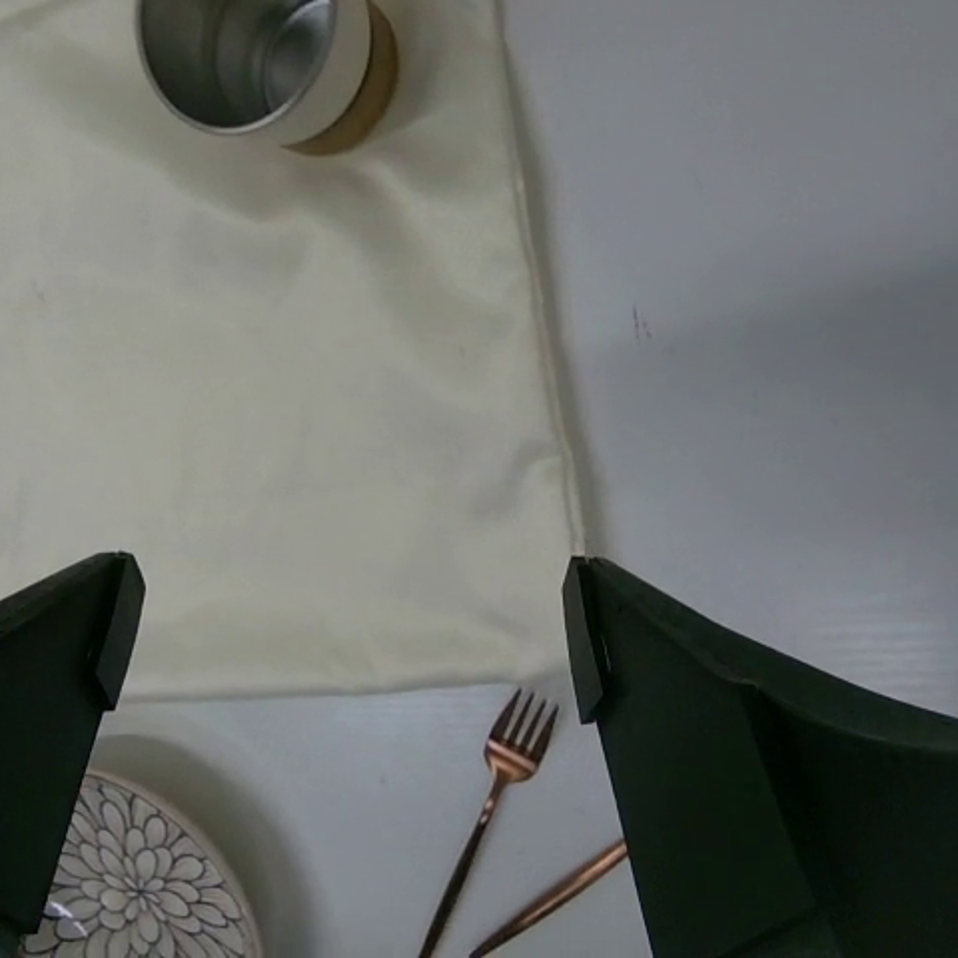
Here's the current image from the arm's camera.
Work out how far the gripper fingertips are from the plate at column 142, row 889. Roughly is fine. Write numbers in words. -> seventeen inches
How far is the cloth at column 78, row 324 displaced sideways from the gripper fingers? Roughly is fine. Write numbers in words. -> left six inches
How far ahead of the fingertips is the cloth at column 78, row 324, measured along the gripper's pointing direction? Roughly is fine. Write numbers in words. -> nine inches
